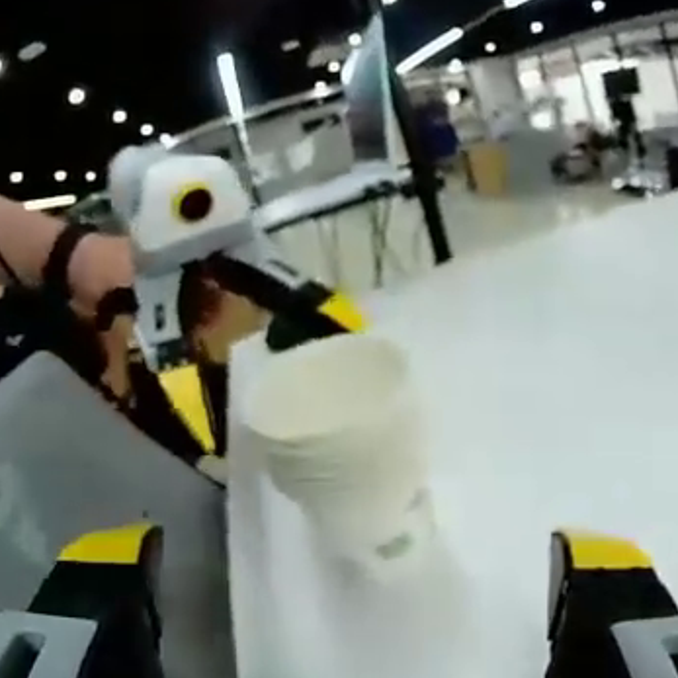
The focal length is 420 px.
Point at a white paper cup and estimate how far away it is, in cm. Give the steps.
Pixel: (376, 520)
Edge pixels: (271, 479), (423, 436)
Span in the image = sqrt((423 - 271)**2 + (479 - 436)**2) = 158 px
Actual span ~ 6.2 cm
Distance from the camera = focal length * actual span / span in the image = 420 * 6.2 / 158 = 16.5 cm
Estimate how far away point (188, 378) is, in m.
0.234
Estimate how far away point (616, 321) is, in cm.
33.9
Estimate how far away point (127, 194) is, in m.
0.214
